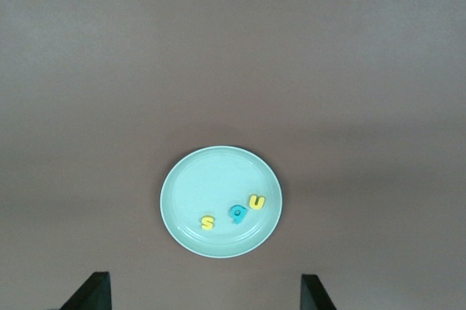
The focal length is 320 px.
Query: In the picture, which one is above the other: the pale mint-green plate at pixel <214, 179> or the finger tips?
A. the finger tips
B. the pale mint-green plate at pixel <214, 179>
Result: B. the pale mint-green plate at pixel <214, 179>
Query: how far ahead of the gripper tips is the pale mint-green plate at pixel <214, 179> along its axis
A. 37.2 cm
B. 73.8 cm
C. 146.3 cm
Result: A. 37.2 cm
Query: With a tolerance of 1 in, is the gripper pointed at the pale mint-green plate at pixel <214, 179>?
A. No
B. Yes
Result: B. Yes
